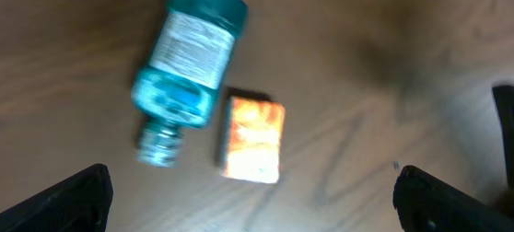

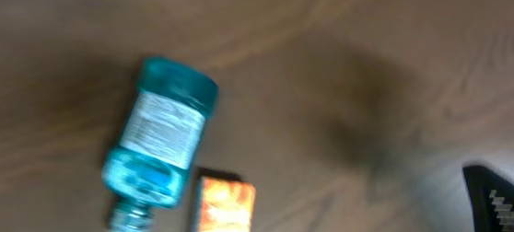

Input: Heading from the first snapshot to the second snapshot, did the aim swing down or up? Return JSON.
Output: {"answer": "up"}
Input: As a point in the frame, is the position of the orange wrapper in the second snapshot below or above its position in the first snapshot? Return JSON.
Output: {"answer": "below"}
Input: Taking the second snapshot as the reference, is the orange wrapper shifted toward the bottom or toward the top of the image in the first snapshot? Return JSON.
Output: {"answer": "toward the top"}
